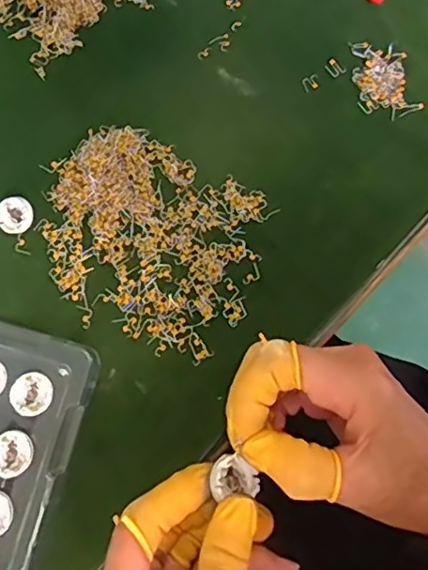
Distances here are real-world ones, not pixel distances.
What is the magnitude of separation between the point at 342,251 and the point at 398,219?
0.146 feet

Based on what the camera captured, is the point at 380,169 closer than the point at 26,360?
No

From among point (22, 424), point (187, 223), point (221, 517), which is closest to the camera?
point (221, 517)

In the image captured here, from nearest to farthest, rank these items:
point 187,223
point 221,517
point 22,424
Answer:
point 221,517 < point 22,424 < point 187,223

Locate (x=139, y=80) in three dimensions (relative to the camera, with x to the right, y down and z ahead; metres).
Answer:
(-0.054, -0.147, 0.383)

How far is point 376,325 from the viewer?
1.105 metres

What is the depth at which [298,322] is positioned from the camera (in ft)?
1.193

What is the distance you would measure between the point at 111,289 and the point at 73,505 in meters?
0.120

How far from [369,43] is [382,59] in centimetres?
1.6

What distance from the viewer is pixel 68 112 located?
0.377 meters

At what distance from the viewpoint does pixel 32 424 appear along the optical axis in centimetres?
33.3

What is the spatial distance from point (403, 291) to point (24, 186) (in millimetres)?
874

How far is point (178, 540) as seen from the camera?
291 mm

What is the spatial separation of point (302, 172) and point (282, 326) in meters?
0.105

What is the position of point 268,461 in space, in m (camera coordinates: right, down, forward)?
(0.024, 0.076, 0.269)

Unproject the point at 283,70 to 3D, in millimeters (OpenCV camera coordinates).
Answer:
(52, -157, 393)

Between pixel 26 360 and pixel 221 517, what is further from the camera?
pixel 26 360

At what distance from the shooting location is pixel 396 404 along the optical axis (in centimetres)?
26.3

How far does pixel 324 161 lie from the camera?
381 millimetres

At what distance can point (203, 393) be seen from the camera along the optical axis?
35.0cm

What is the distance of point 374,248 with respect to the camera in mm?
374

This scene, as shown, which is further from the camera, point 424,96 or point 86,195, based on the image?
point 424,96

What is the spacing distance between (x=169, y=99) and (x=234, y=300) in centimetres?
14.9
